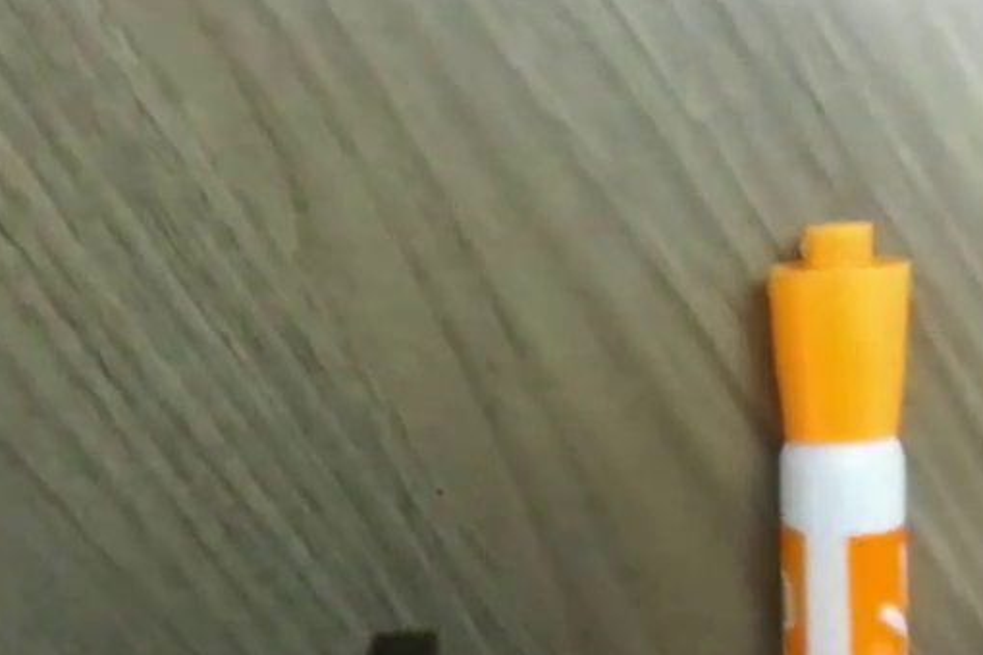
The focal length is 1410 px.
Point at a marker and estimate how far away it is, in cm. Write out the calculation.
Location: (839, 293)
Edge pixels: (783, 605), (904, 604)
Span in pixels = √((904 − 783)² + (605 − 604)²) = 121 px
Real span ≈ 1.7 cm
Depth = focal length × real span ÷ span in pixels = 1410 × 1.7 ÷ 121 = 19.8 cm
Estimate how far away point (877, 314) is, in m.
0.188
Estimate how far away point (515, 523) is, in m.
0.211
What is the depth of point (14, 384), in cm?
21.5
